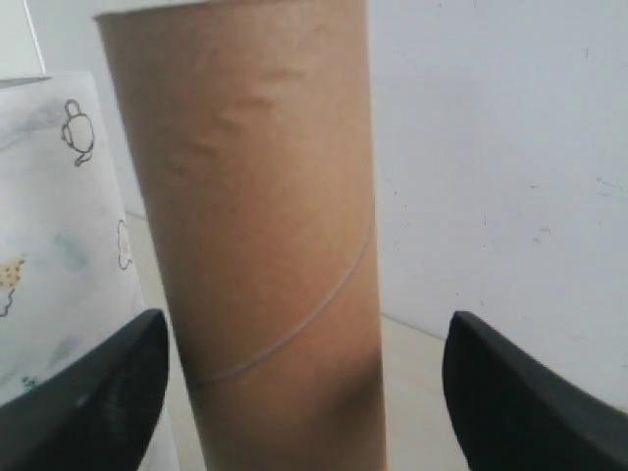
From the gripper's perspective, how far above or below its aim is the brown tube near <242, 95> in millimeters?
Answer:
63mm up
gap between jaw tips and the paper towel roll near <71, 291> in millimeters?
Answer:
about 139mm
How far do I shift left or right to line up with the brown tube near <242, 95> in millimeters?
Answer:
10mm to the left
